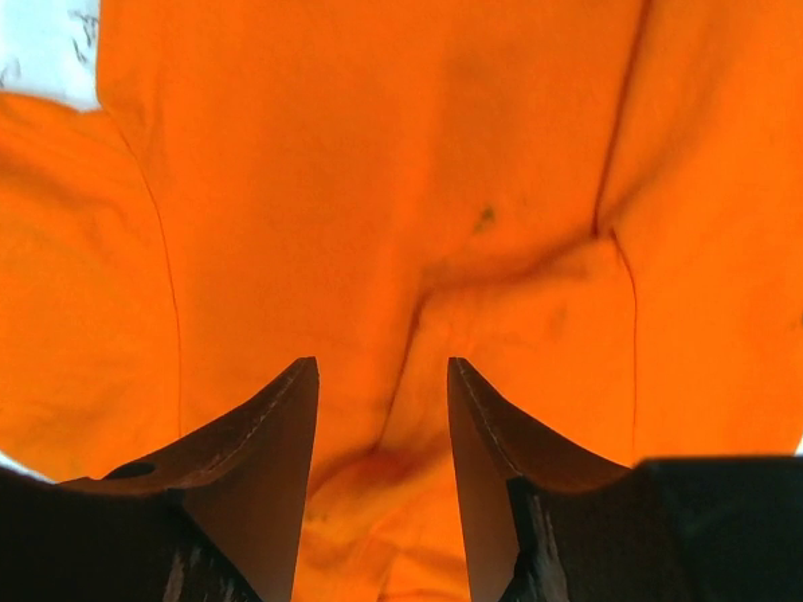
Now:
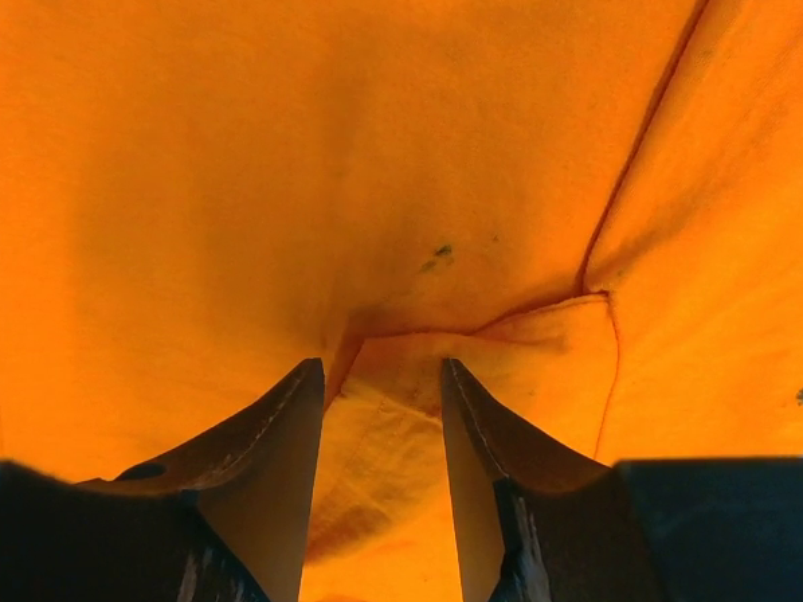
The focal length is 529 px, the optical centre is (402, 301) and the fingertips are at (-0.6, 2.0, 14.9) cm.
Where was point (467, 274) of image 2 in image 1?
[507, 231]
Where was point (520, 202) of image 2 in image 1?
[539, 171]
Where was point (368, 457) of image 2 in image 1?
[442, 388]
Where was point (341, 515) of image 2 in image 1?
[428, 441]
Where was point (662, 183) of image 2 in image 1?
[640, 142]
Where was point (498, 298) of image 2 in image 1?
[532, 249]
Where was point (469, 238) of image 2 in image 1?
[505, 204]
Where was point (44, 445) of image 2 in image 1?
[207, 389]
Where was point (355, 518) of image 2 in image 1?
[434, 444]
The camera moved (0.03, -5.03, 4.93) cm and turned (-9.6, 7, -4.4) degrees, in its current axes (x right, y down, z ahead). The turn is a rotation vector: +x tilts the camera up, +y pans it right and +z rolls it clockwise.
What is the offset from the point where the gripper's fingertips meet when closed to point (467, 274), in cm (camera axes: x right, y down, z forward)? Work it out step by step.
Same point in image 1: (507, 231)
Lens distortion: small
Corrected for the turn = (507, 231) rotated by (9.6, -7, 4.4) degrees = (452, 146)
Disparity in y = 146 - 274 = -128 px
Pixels from centre = 146 - 301 = -155 px
Depth = (focal length * move down - pixels from centre * move ahead) / disparity = (529 * (-5.03) - (-155) * 4.93) / (-128) = (-2660.87 - (-764.15)) / (-128) = -1896.72 / (-128) = 14.8 cm
Right of the camera = (x - centre x) * depth / focal length = (467 - 402) * 14.8 / 529 = 1.8 cm
Down from the camera = (y - centre y) * depth / focal length = (274 - 301) * 14.8 / 529 = -0.8 cm
Offset = (right, down, depth) - fingertips = (1.8, -0.8, 14.8) - (-0.6, 2.0, 14.9) = (2.4, -2.8, -0.1) cm
Between the fingers? no
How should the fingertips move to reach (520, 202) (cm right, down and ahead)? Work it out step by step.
Same point in image 1: (539, 171)
Lens distortion: small
Corrected for the turn = (539, 171) rotated by (9.6, -7, 4.4) degrees = (491, 86)
Disparity in y = 86 - 202 = -116 px
Pixels from centre = 86 - 301 = -215 px
Depth = (focal length * move down - pixels from centre * move ahead) / disparity = (529 * (-5.03) - (-215) * 4.93) / (-116) = (-2660.87 - (-1059.95)) / (-116) = -1600.92 / (-116) = 13.8 cm
Right of the camera = (x - centre x) * depth / focal length = (520 - 402) * 13.8 / 529 = 3.1 cm
Down from the camera = (y - centre y) * depth / focal length = (202 - 301) * 13.8 / 529 = -2.6 cm
Offset = (right, down, depth) - fingertips = (3.1, -2.6, 13.8) - (-0.6, 2.0, 14.9) = (3.7, -4.6, -1.1) cm
Between the fingers? no
